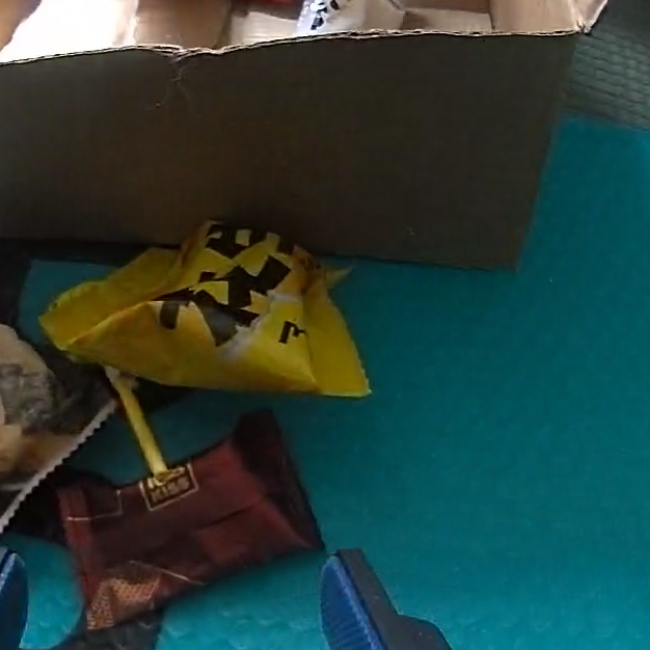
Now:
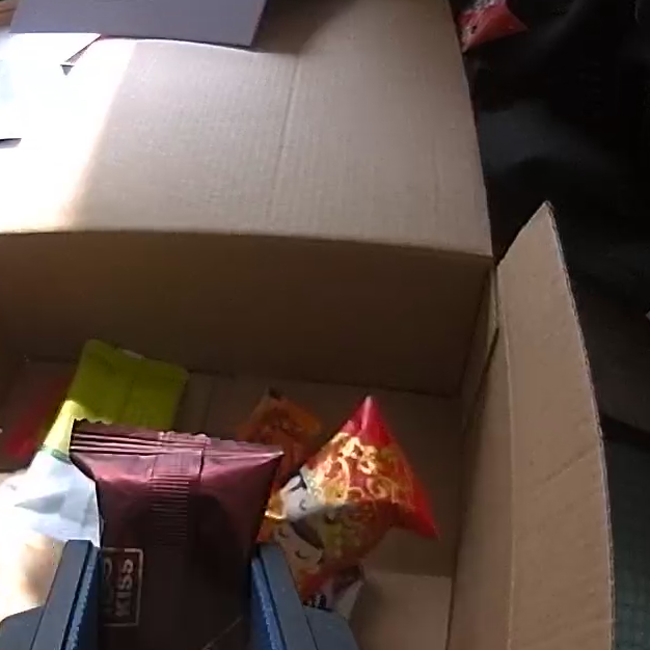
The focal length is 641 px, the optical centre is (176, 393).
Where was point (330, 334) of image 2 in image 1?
out of view
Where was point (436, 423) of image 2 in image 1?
out of view
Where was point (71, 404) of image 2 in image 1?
out of view
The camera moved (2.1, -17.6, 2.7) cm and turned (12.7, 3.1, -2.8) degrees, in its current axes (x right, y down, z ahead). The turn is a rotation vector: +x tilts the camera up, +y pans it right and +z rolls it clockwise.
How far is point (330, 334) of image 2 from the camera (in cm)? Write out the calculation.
In image 1: out of view, so can't triangulate
Depth ≈ 26.8 cm
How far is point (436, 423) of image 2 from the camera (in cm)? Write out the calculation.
In image 1: out of view, so can't triangulate
Depth ≈ 27.0 cm
